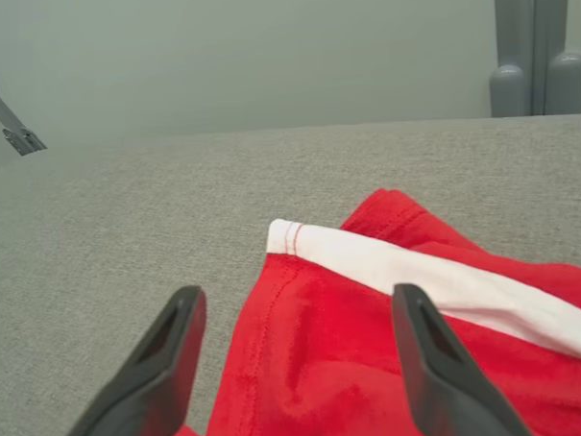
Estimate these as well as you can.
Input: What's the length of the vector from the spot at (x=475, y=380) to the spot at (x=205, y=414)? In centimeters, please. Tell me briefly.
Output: approx 17 centimetres
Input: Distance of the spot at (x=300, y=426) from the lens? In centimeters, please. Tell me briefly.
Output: About 18 centimetres.
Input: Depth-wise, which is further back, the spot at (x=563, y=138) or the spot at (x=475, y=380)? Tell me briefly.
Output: That would be the spot at (x=563, y=138).
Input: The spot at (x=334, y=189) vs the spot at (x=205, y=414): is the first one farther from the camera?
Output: Yep
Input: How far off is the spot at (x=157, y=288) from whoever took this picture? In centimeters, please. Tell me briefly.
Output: It's about 28 centimetres away.
